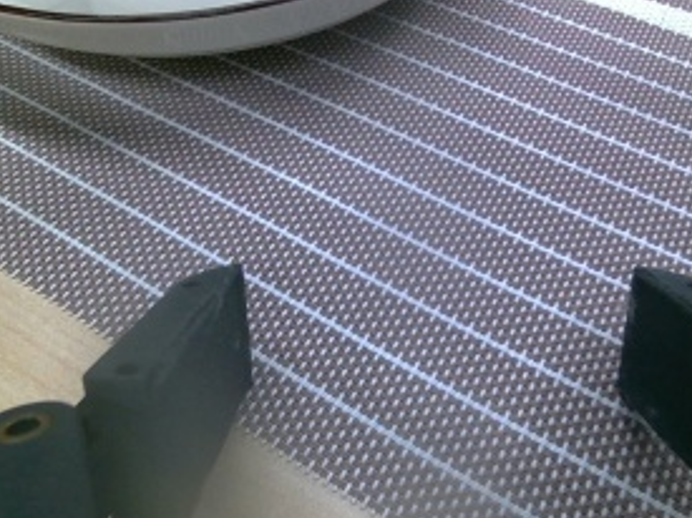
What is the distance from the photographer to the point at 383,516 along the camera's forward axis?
9.3 cm

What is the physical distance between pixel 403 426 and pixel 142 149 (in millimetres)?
92

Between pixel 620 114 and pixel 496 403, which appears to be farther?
pixel 620 114

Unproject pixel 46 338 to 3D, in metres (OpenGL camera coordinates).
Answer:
(-0.060, -0.016, -0.114)

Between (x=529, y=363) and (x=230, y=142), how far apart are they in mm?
88

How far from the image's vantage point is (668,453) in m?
0.09

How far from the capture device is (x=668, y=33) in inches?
5.95

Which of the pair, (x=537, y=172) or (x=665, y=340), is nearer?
(x=665, y=340)

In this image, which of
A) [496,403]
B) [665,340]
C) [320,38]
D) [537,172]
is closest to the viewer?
[665,340]

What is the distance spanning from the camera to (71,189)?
134 mm

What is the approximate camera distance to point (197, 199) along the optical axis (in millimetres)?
130

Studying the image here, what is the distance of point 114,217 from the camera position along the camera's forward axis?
0.13 m

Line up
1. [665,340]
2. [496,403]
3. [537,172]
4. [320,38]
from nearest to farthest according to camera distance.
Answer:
[665,340], [496,403], [537,172], [320,38]

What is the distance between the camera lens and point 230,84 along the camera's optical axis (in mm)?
149

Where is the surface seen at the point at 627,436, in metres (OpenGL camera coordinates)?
(0.052, -0.033, -0.096)

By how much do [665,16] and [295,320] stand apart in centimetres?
14.1

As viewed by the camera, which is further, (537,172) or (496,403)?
(537,172)

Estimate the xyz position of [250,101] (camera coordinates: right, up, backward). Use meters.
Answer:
(-0.025, 0.041, -0.146)

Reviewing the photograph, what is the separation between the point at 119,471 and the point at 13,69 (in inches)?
5.40

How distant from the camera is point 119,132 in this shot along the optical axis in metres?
0.14

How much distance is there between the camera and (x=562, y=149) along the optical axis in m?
0.13

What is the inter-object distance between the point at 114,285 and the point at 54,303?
0.01 meters

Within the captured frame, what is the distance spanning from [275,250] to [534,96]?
3.12 inches
